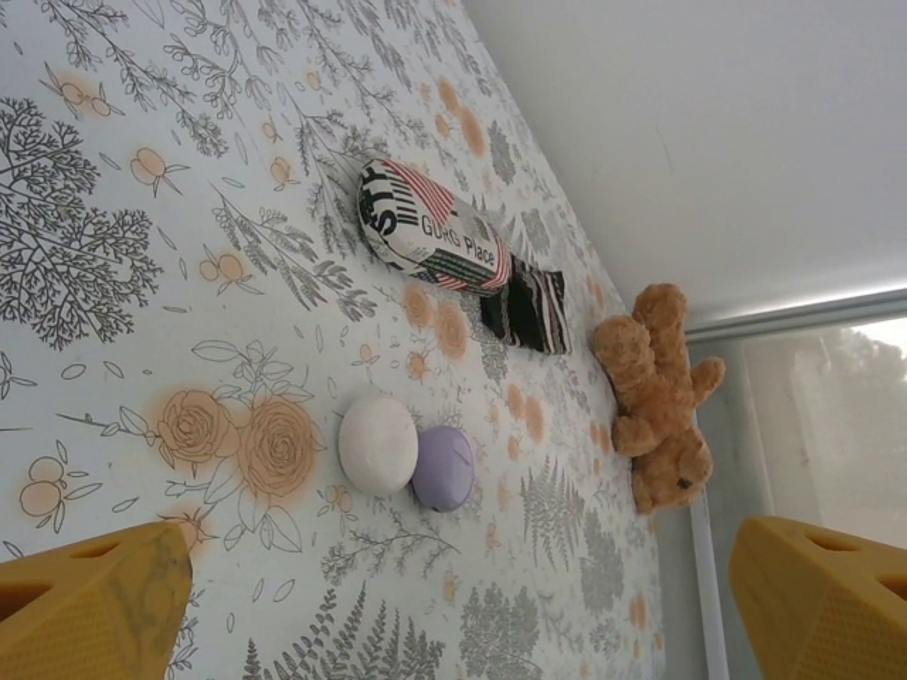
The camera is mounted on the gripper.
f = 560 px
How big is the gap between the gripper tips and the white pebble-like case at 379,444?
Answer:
0.173 m.
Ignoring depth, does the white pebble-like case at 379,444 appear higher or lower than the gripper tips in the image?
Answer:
Higher.
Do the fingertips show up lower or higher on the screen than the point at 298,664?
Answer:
Higher.
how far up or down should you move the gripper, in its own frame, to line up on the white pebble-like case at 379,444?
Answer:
0.085 m down.
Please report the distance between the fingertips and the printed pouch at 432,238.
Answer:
0.240 m.
